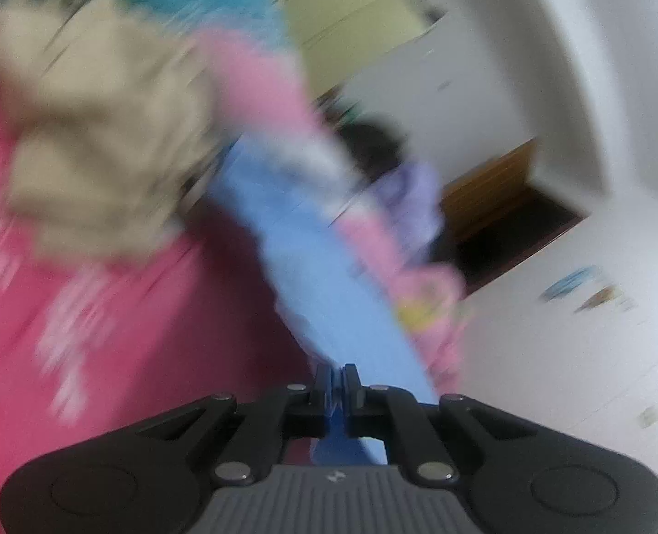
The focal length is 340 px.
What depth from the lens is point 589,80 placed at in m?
1.471

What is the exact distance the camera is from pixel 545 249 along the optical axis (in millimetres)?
2108

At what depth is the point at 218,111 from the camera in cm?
51.1

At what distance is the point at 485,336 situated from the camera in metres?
1.980

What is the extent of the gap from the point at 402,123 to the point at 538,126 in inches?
48.09

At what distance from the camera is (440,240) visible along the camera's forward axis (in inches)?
42.27

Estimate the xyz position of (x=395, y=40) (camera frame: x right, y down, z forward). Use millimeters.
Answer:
(440, -1541, 1917)

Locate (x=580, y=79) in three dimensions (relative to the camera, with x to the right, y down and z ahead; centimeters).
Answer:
(158.3, -124.0, 148.8)

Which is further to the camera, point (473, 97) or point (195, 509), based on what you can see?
point (473, 97)

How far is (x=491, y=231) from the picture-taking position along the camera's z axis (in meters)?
2.664

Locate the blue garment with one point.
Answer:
(304,253)

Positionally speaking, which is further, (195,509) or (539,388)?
(539,388)

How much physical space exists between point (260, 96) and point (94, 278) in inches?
16.01

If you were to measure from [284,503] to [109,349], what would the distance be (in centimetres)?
28.0

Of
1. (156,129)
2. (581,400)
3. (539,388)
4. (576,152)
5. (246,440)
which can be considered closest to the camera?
(246,440)

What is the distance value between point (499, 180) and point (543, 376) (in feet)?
5.140

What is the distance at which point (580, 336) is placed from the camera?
149.9 centimetres

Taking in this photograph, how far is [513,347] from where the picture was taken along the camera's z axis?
1.772m
